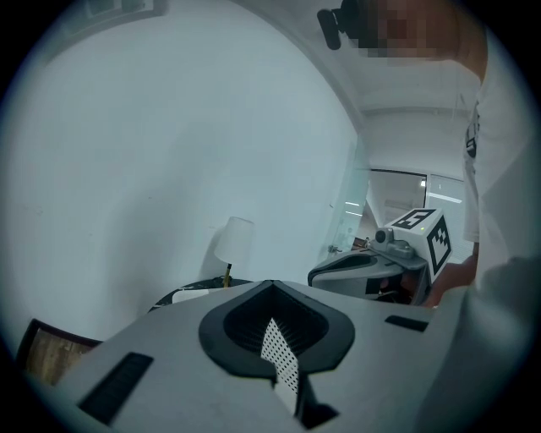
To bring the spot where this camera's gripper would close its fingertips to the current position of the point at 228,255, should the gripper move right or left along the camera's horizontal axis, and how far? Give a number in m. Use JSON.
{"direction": "left", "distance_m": 0.171}

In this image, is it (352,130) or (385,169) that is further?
(385,169)

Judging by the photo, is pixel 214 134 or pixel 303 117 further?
pixel 303 117

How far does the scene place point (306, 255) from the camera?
1.081m

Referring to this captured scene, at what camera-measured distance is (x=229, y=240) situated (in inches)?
19.07

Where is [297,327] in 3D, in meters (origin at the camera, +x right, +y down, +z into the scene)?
(0.019, 0.077, 0.071)

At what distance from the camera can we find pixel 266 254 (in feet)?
2.665

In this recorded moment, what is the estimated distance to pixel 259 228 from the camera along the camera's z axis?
743 millimetres

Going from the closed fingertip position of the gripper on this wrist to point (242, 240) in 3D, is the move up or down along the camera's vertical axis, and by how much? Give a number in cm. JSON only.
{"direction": "down", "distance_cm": 4.0}

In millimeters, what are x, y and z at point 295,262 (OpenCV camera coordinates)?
(205, 373, 1006)

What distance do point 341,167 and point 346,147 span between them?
277mm

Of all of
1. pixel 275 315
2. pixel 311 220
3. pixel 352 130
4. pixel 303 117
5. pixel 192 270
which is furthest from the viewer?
pixel 352 130

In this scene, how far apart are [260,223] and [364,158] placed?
5.765 ft

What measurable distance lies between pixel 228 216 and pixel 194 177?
0.241 meters

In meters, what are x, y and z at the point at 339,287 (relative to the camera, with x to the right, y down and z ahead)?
(0.070, 0.072, 0.111)

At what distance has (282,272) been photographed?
0.940m

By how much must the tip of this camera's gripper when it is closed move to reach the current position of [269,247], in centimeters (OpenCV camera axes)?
(-1.6, 14.1, 70.2)

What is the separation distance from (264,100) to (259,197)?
55.8 cm

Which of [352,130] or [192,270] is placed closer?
[192,270]

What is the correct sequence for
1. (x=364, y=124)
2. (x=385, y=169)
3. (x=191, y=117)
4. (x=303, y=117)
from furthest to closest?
(x=364, y=124)
(x=385, y=169)
(x=303, y=117)
(x=191, y=117)

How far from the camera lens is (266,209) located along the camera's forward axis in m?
0.741

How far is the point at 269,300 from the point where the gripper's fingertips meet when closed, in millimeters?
24

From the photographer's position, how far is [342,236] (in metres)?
1.325

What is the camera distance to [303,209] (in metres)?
0.936

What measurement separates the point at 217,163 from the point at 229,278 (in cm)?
60.9

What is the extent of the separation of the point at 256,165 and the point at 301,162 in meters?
0.355

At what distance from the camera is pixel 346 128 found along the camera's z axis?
3.659 ft
